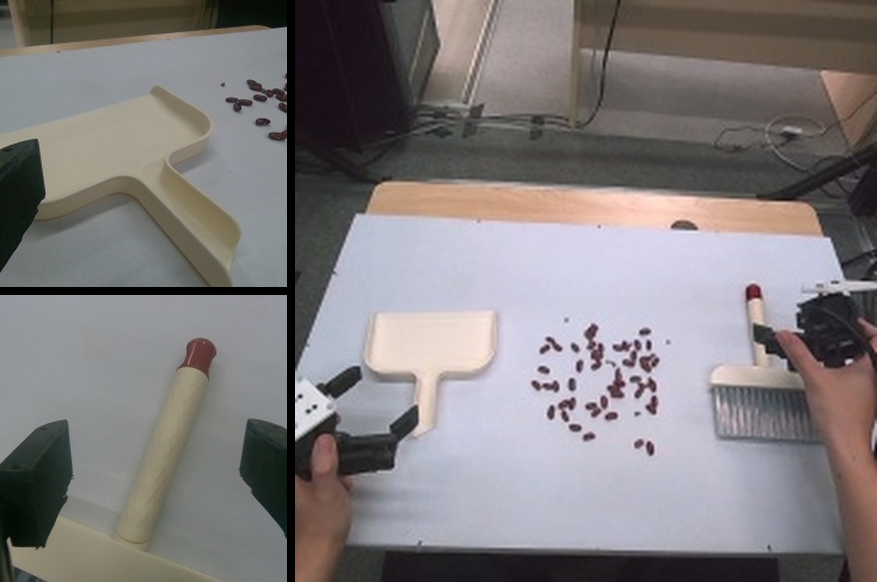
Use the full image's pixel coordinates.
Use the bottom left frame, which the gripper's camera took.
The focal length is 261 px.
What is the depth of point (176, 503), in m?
0.160
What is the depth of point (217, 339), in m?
0.208
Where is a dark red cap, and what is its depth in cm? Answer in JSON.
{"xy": [197, 354], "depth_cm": 17.9}
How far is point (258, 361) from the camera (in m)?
0.199
